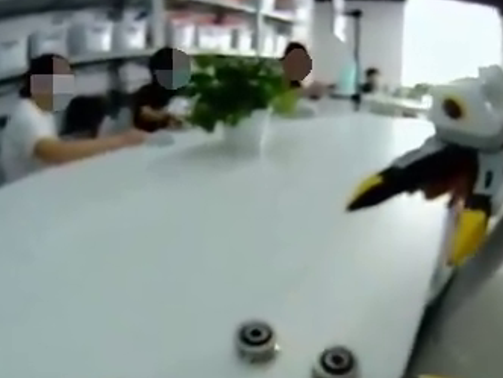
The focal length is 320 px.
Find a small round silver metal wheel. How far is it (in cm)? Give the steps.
Pixel: (256, 343)
Opposite edges: (235, 341), (276, 341)
Apparent span = 276 - 235 = 41 px
Real span: about 3.8 cm
Depth = focal length * real span / apparent span = 320 * 3.8 / 41 = 29.7 cm
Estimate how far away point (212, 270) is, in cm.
41.7
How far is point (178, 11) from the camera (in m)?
2.442
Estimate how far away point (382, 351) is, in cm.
29.1
